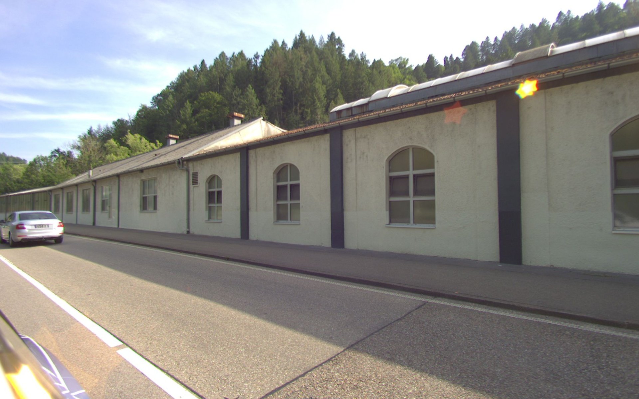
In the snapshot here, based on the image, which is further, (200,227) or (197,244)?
(200,227)

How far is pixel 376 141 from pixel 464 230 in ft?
11.3

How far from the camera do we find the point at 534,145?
7.19 metres

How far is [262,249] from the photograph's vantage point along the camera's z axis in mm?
10335

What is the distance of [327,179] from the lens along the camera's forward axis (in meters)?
11.0

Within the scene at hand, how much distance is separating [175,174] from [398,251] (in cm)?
1344

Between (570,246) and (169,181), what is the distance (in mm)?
17766

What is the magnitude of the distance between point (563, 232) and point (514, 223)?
0.89m

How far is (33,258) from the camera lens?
9986 mm

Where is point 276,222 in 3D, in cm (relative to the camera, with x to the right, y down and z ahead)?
(-144, 90, 1264)

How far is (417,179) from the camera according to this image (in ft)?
29.9

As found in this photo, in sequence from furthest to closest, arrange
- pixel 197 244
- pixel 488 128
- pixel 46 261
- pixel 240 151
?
pixel 240 151, pixel 197 244, pixel 46 261, pixel 488 128

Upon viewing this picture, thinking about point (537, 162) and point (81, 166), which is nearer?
point (537, 162)

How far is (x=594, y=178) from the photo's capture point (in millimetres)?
6538

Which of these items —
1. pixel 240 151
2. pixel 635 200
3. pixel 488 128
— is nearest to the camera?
pixel 635 200

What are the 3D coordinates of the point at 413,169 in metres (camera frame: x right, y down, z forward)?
(2.74, -0.79, 9.19)

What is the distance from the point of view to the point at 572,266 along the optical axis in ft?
21.9

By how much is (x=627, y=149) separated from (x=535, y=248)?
2.45m

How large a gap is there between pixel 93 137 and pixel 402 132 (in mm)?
84980

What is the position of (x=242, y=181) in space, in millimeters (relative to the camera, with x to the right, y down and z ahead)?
(-3030, -713, 13947)

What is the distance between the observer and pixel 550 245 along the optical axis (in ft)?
22.8

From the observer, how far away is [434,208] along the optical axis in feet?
31.1
